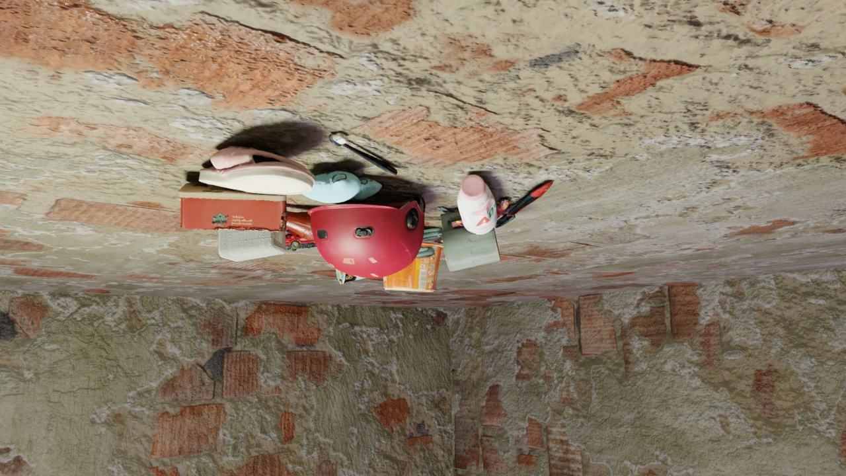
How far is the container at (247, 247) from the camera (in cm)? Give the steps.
Edge pixels: (218, 245), (285, 245)
True size ~ 14.0 cm
Size in the image = 285 - 218 = 67 px
Focal length ~ 610 px
Distance = focal length * true size / size in the image = 610 * 14.0 / 67 = 127.5 cm
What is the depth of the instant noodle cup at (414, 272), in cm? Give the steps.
Edge pixels: (383, 278), (436, 277)
True size ~ 12.6 cm
Size in the image = sqrt((436 - 383)**2 + (278 - 277)**2) = 53 px
Distance = focal length * true size / size in the image = 610 * 12.6 / 53 = 145.0 cm
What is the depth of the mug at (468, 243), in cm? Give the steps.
Edge pixels: (457, 211), (457, 270)
True size ~ 11.8 cm
Size in the image = 270 - 211 = 59 px
Distance = focal length * true size / size in the image = 610 * 11.8 / 59 = 122.0 cm
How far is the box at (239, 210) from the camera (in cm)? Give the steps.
Edge pixels: (180, 205), (286, 210)
True size ~ 17.7 cm
Size in the image = sqrt((286 - 180)**2 + (210 - 205)**2) = 106 px
Distance = focal length * true size / size in the image = 610 * 17.7 / 106 = 101.9 cm
